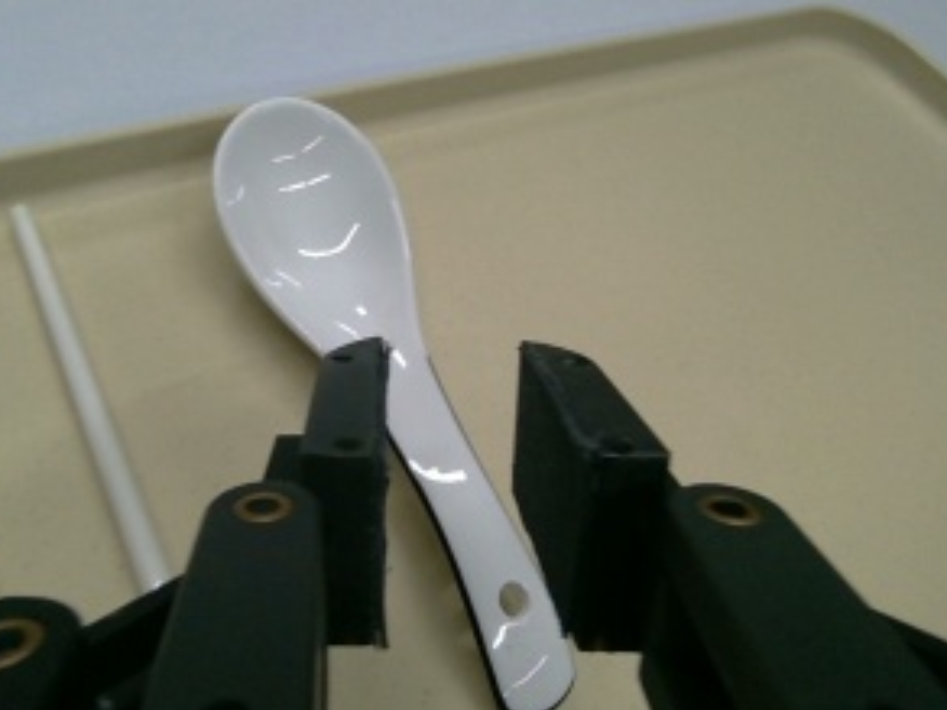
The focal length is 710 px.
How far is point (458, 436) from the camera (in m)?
0.147
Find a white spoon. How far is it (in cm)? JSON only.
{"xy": [309, 205], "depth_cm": 16.1}
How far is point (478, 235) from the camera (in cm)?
18.4
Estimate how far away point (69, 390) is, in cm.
13.7
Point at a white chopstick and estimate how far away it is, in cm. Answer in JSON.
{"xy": [102, 442], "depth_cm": 13.2}
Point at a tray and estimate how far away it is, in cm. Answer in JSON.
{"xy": [724, 205], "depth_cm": 21.4}
